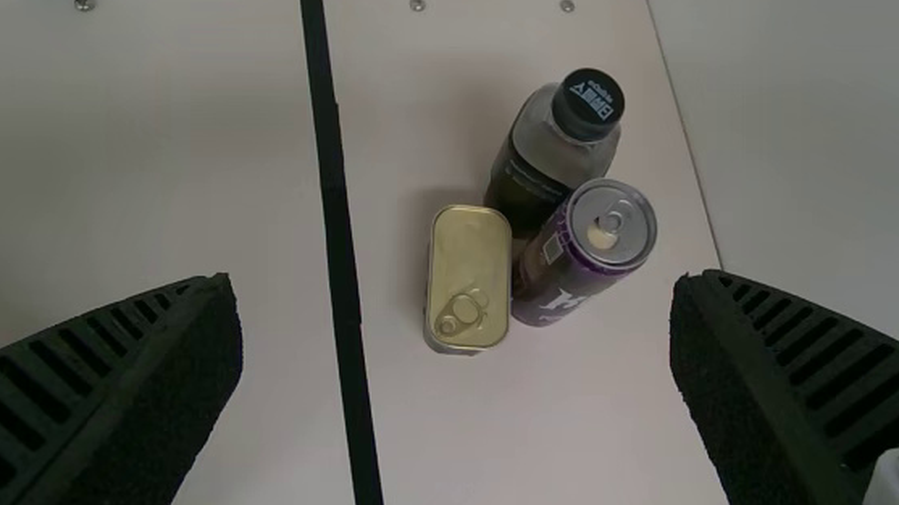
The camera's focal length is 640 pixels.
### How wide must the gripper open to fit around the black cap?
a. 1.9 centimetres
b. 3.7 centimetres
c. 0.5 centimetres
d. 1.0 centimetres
b.

